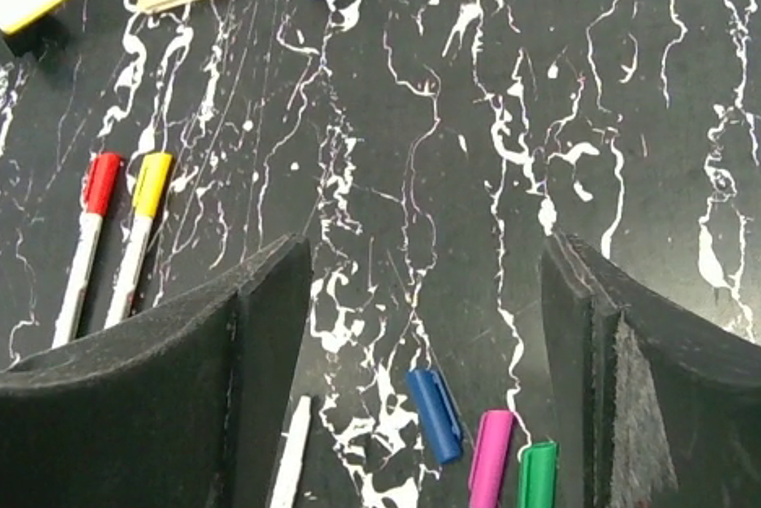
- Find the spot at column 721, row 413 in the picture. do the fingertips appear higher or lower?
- Higher.
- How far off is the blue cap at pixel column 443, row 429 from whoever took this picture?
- 279 mm.
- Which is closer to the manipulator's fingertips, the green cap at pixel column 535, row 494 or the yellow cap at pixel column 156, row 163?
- The green cap.
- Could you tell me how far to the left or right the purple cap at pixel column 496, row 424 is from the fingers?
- 24 mm to the right.
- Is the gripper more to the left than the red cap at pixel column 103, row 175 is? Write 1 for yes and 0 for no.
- 0
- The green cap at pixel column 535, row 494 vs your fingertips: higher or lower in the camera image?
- Lower.
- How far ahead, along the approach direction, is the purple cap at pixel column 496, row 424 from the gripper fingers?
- 8 mm.
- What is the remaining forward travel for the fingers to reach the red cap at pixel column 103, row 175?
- 179 mm.
